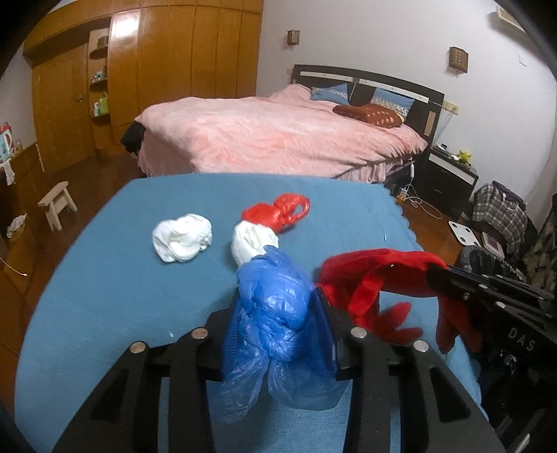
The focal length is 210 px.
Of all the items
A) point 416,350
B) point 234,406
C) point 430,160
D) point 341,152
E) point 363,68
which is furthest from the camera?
point 363,68

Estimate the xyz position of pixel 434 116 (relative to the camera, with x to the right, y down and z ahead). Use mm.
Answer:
(1456, -1130, 1354)

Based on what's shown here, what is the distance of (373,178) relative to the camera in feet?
3.368

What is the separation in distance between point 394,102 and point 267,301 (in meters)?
2.180

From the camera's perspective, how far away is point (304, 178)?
17.09 inches

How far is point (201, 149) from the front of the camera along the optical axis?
51.5 cm

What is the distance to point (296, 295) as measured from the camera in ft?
0.361

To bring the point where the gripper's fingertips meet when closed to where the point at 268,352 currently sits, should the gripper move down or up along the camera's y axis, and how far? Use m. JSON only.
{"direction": "down", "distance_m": 0.026}

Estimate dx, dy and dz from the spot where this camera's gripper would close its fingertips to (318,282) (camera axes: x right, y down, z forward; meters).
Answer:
(0.044, 0.016, 0.102)

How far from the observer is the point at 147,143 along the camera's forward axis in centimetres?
107.5

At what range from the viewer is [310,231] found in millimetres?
302

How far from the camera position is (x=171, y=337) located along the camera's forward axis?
16.6 cm

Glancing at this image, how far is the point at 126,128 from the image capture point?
1.939m

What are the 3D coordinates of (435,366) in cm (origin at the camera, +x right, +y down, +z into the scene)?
(5.6, 4.6, 5.0)

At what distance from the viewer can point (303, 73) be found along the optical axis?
7.042ft

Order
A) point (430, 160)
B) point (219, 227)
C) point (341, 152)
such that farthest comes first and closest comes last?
point (430, 160) → point (341, 152) → point (219, 227)

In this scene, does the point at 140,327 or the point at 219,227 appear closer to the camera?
the point at 140,327

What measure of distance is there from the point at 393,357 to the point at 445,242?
5.031ft

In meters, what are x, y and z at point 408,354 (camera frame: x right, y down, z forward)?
(0.050, 0.045, 0.062)

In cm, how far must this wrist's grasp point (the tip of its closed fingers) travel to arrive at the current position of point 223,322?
5.0

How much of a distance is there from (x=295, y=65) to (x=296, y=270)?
10.299ft

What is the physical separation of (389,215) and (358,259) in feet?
0.763

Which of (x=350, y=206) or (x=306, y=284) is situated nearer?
(x=306, y=284)

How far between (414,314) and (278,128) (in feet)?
2.167

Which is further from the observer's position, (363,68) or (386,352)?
(363,68)

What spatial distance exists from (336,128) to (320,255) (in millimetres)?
796

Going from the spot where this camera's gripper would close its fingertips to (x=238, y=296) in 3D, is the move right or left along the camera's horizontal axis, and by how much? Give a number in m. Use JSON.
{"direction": "left", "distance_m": 0.021}
